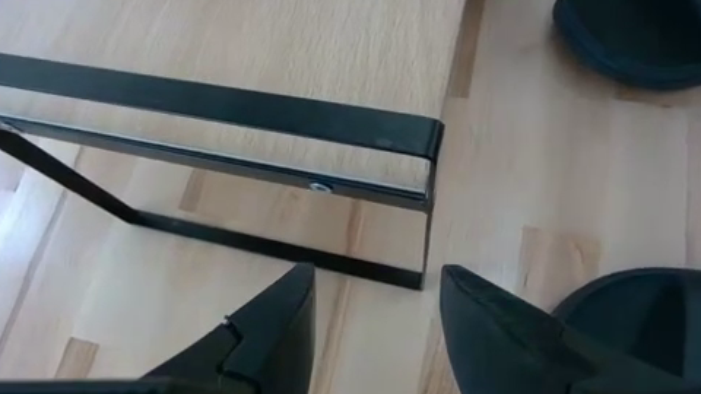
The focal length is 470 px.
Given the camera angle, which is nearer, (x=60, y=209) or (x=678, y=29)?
(x=678, y=29)

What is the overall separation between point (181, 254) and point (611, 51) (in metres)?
0.30

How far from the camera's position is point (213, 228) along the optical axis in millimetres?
313

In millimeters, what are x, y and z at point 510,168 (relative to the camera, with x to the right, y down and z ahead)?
(100, -18, 301)

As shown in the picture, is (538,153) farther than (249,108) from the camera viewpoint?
Yes

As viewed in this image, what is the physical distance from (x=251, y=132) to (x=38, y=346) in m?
0.26

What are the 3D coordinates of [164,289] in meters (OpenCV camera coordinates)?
(-0.122, 0.061, 0.305)

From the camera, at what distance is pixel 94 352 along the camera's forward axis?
29.7cm

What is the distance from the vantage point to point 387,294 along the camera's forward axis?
0.28 m

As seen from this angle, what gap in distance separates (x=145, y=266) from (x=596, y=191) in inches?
11.48

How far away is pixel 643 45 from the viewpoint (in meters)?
0.28

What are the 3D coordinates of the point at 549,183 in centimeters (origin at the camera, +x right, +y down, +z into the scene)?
(12.2, -0.8, 29.4)

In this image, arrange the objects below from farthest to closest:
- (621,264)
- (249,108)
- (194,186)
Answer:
1. (194,186)
2. (621,264)
3. (249,108)

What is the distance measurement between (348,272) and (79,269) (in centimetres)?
18.8

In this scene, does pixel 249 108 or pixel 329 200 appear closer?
pixel 249 108

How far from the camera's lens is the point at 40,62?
0.463 ft

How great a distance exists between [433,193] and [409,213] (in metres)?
0.16

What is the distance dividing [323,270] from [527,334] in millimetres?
230

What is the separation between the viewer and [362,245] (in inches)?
11.68

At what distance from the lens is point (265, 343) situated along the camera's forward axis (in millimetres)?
67

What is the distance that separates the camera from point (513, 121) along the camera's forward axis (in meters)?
0.31

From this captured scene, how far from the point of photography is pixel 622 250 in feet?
0.90

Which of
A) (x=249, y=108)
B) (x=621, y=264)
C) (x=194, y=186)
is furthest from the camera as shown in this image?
(x=194, y=186)
